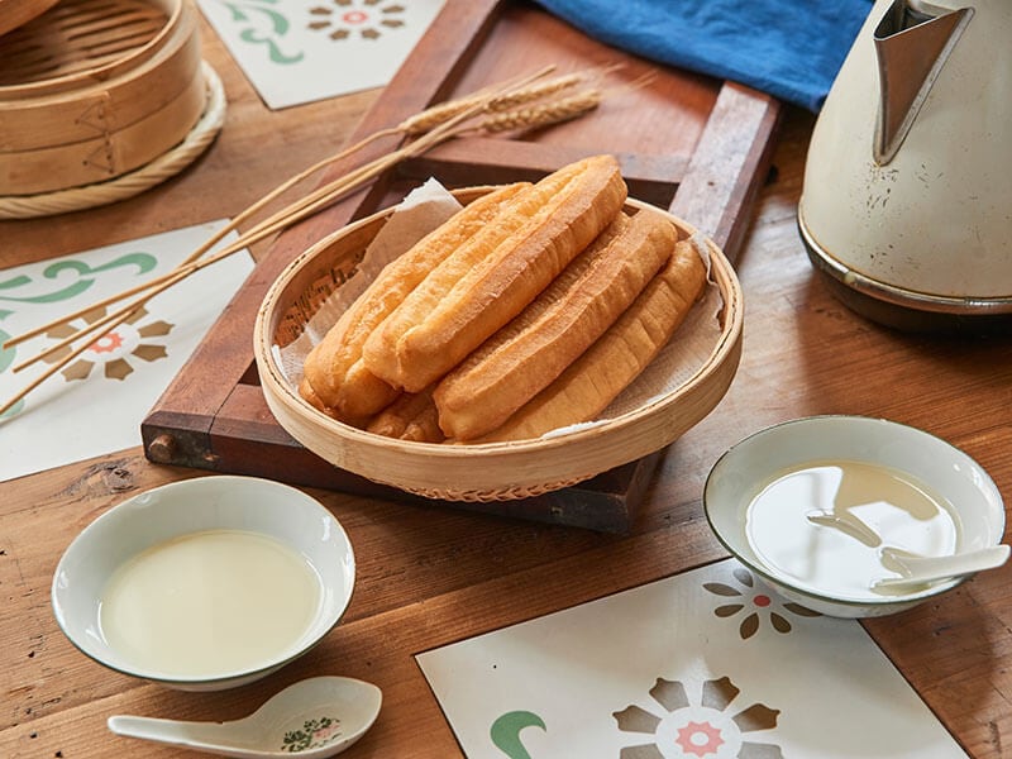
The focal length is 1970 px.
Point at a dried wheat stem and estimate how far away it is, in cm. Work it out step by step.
Position in the image: (258, 233)
Edge pixels: (12, 370), (478, 108)
Size in pixels = sqrt((478 - 12)**2 + (370 - 108)**2) = 535 px
Actual size ~ 32.4 cm
Distance = focal length * actual size / size in pixels = 1970 * 32.4 / 535 = 119.3 cm
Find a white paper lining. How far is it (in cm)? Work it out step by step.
Position in the image: (438, 213)
Edge pixels: (351, 277), (711, 349)
Size in pixels = sqrt((711 - 351)**2 + (349 - 277)**2) = 367 px
Actual size ~ 18.8 cm
Distance = focal length * actual size / size in pixels = 1970 * 18.8 / 367 = 100.9 cm
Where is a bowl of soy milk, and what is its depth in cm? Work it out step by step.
Position in the image: (205, 582)
Edge pixels: (53, 605), (354, 559)
Size in pixels = sqrt((354 - 53)**2 + (605 - 559)**2) = 304 px
Actual size ~ 14.1 cm
Distance = focal length * actual size / size in pixels = 1970 * 14.1 / 304 = 91.4 cm
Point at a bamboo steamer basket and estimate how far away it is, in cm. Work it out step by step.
Position in the image: (490, 457)
Edge pixels: (258, 370), (702, 415)
Size in pixels = sqrt((702 - 258)**2 + (415 - 370)**2) = 446 px
Actual size ~ 20.6 cm
Distance = focal length * actual size / size in pixels = 1970 * 20.6 / 446 = 91.0 cm
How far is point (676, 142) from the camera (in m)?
1.280
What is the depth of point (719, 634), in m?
0.924
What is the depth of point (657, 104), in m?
1.331
